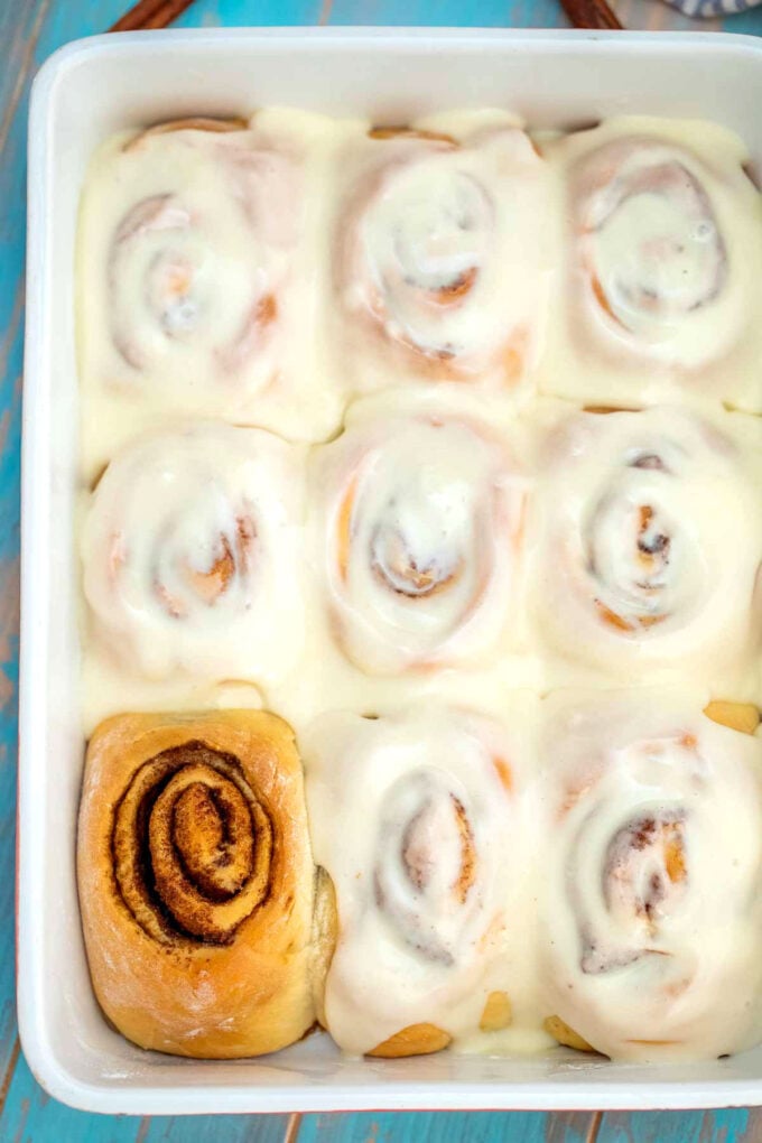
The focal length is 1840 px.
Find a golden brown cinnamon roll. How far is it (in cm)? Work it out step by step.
Location: (197, 882)
Edges: (180, 718), (219, 1058)
Apparent size = sqrt((219 - 180)^2 + (1058 - 718)^2) = 342 px
Real size ≈ 9.6 cm
Distance from the camera = focal length * real size / apparent size = 1840 * 9.6 / 342 = 51.6 cm
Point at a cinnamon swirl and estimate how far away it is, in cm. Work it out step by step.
Location: (202, 280)
Edges: (185, 414), (216, 126)
Apparent size = sqrt((216 - 185)^2 + (414 - 126)^2) = 290 px
Real size ≈ 8.4 cm
Distance from the camera = focal length * real size / apparent size = 1840 * 8.4 / 290 = 53.3 cm
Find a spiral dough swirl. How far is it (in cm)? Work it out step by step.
Location: (414, 864)
Edges: (410, 1025), (417, 713)
Apparent size = sqrt((417 - 410)^2 + (1025 - 713)^2) = 312 px
Real size ≈ 8.8 cm
Distance from the camera = focal length * real size / apparent size = 1840 * 8.8 / 312 = 51.9 cm
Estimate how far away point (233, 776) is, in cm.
52.0
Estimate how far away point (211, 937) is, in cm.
51.0
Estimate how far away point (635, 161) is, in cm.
53.7
